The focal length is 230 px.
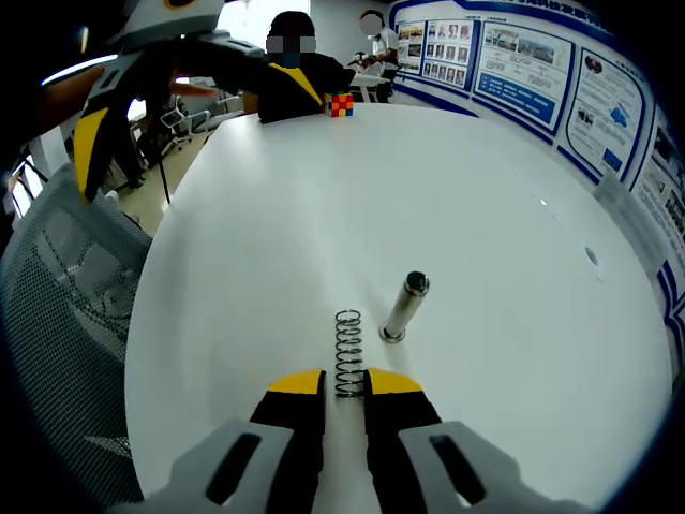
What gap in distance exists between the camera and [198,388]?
105mm

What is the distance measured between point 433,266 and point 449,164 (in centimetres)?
22.3

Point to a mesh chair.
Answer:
[58,321]

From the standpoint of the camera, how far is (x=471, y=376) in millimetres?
114

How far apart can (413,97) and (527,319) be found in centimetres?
409.6

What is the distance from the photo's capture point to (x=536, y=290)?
0.515ft

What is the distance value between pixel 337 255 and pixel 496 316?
5.42 inches

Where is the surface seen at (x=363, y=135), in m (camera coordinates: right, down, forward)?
(0.038, -0.218, 0.364)

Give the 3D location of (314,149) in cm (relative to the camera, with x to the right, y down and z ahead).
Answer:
(-4.3, -16.4, 31.7)

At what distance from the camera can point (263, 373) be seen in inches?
4.61

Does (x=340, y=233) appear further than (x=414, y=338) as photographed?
Yes

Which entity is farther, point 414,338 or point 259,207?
point 259,207

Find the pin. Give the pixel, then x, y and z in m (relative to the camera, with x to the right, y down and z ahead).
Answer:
[405,305], at (0.029, 0.022, 0.099)

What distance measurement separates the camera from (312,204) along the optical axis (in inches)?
8.75

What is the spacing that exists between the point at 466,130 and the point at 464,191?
15.60 inches

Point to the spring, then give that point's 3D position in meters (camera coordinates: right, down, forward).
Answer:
(350, 352), at (0.004, 0.057, 0.128)

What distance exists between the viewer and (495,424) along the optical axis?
0.089 meters

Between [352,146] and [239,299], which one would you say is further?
[352,146]

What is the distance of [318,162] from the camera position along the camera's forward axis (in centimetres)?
28.6

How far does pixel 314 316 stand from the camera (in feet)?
0.474
